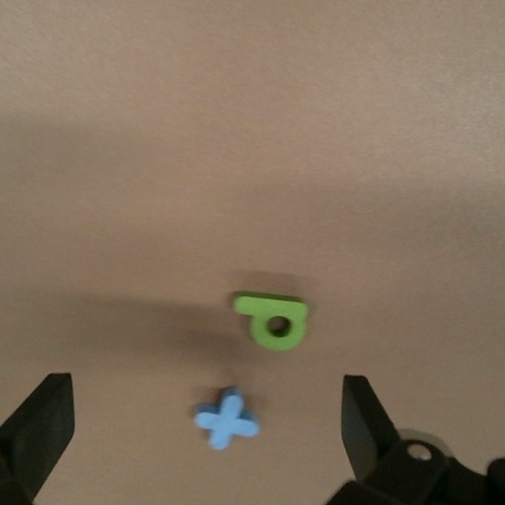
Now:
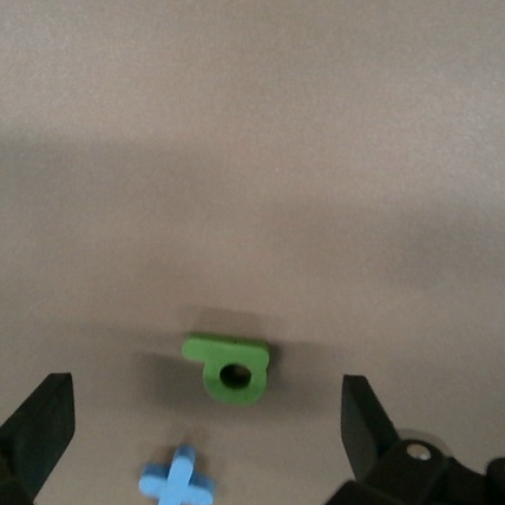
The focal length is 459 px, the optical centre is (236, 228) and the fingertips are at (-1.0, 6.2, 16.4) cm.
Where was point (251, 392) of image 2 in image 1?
[292, 338]
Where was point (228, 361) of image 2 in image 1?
[273, 314]
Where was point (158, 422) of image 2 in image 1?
[208, 367]
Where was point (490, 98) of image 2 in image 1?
[486, 95]
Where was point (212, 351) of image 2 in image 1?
[259, 306]
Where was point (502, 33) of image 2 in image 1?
[497, 42]
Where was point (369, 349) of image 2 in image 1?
[390, 301]
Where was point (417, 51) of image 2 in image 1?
[428, 56]
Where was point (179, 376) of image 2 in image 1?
[227, 328]
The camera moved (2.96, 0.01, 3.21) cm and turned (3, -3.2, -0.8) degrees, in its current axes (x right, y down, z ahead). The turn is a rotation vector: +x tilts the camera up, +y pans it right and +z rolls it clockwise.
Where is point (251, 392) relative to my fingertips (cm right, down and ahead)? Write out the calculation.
Same point in image 1: (292, 338)
Lens distortion: small
Corrected for the turn = (292, 338) rotated by (-3, 3.2, 0.8) degrees = (317, 366)
Parallax in x = 317 - 251 = 66 px
Pixels from centre = 317 - 236 = 81 px
Depth = (focal length * move right - pixels from centre * move ahead) / parallax = (459 * 2.96 - 81 * 3.21) / 66 = (1358.64 - 260.01) / 66 = 1098.63 / 66 = 16.6 cm
Right of the camera = (x - centre x) * depth / focal length = (251 - 236) * 16.6 / 459 = 0.5 cm
Down from the camera = (y - centre y) * depth / focal length = (392 - 228) * 16.6 / 459 = 5.9 cm
From the fingertips = (right, down, depth) - fingertips = (0.5, 5.9, 16.6) - (-1.0, 6.2, 16.4) = (1.5, -0.3, 0.2) cm
Would the fingertips close on that exact spot? yes
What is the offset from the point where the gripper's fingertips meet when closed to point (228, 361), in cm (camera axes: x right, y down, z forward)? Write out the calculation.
Same point in image 1: (273, 314)
Lens distortion: small
Corrected for the turn = (273, 314) rotated by (-3, 3.2, 0.8) degrees = (298, 340)
Parallax in x = 298 - 228 = 70 px
Pixels from centre = 298 - 236 = 62 px
Depth = (focal length * move right - pixels from centre * move ahead) / parallax = (459 * 2.96 - 62 * 3.21) / 70 = (1358.64 - 199.02) / 70 = 1159.62 / 70 = 16.6 cm
Right of the camera = (x - centre x) * depth / focal length = (228 - 236) * 16.6 / 459 = -0.3 cm
Down from the camera = (y - centre y) * depth / focal length = (361 - 228) * 16.6 / 459 = 4.8 cm
From the fingertips = (right, down, depth) - fingertips = (-0.3, 4.8, 16.6) - (-1.0, 6.2, 16.4) = (0.7, -1.4, 0.2) cm
Would the fingertips close on that exact spot? maybe
